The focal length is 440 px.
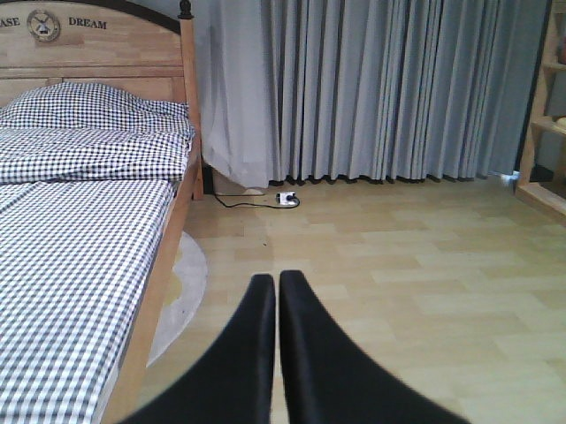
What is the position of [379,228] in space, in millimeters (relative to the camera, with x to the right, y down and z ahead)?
(563, 186, 2323)

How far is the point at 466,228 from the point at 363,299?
92.0cm

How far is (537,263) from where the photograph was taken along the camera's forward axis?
1995 mm

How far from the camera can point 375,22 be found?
8.573 feet

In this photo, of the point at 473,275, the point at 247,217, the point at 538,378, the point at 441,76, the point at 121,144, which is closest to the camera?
the point at 538,378

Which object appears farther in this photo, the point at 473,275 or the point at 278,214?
the point at 278,214

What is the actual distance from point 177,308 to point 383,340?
75.4 centimetres

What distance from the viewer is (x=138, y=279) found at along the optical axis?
1039 millimetres

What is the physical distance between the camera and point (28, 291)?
93.1 centimetres

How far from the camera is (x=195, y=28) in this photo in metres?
2.44

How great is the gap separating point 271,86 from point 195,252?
1.16 m

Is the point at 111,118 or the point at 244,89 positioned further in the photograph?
the point at 244,89

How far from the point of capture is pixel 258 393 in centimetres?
6.6

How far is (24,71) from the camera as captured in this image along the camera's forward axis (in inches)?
90.16

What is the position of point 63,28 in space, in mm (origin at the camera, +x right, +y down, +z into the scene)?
(-1069, -840, 2250)

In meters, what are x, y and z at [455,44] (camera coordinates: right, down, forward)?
(1.106, -0.903, 2.681)

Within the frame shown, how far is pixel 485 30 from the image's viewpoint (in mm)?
2657

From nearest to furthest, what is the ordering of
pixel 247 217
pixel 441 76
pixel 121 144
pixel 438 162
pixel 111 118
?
pixel 121 144, pixel 111 118, pixel 247 217, pixel 441 76, pixel 438 162

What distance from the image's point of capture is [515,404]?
1.27 m

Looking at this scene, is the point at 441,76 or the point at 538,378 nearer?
the point at 538,378

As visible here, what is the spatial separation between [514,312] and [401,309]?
0.42 m

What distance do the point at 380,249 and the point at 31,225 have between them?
4.869ft

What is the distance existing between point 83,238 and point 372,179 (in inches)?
86.64
